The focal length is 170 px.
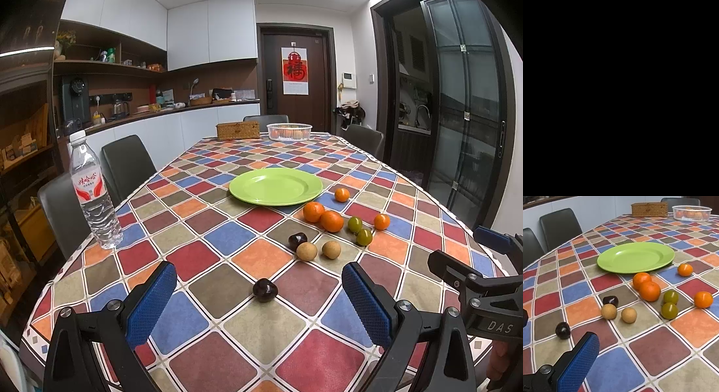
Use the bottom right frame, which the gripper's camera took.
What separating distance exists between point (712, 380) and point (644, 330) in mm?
129

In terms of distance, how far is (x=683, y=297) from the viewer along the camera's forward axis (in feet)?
1.038

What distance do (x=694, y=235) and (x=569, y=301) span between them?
565 mm

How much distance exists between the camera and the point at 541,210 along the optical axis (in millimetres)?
1111

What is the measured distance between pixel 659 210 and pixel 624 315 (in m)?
1.007

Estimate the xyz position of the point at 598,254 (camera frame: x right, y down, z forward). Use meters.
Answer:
(-0.081, -0.132, 0.579)

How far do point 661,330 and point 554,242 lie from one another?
117.6 centimetres

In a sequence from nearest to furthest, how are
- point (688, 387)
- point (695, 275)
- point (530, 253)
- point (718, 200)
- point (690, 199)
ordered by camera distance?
point (688, 387) → point (695, 275) → point (530, 253) → point (690, 199) → point (718, 200)

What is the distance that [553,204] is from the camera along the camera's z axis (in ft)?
3.962

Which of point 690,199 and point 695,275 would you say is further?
point 690,199

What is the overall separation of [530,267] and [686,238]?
63.0 centimetres

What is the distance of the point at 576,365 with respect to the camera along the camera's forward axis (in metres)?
0.088

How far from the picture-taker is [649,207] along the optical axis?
3.497ft

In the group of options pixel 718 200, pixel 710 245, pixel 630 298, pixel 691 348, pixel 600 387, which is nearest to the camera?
pixel 600 387

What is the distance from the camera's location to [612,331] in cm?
27.8

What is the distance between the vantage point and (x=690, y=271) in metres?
0.368

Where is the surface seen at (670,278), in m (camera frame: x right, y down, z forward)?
(0.115, -0.037, 0.386)

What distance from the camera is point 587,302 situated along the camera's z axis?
1.160 feet

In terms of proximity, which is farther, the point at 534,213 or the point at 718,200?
the point at 718,200

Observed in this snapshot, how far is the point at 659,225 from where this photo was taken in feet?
2.742

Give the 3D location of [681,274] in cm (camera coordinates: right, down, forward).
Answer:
(13.9, -4.5, 37.5)

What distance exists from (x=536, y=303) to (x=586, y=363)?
1.091 feet

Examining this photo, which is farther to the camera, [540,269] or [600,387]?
[540,269]
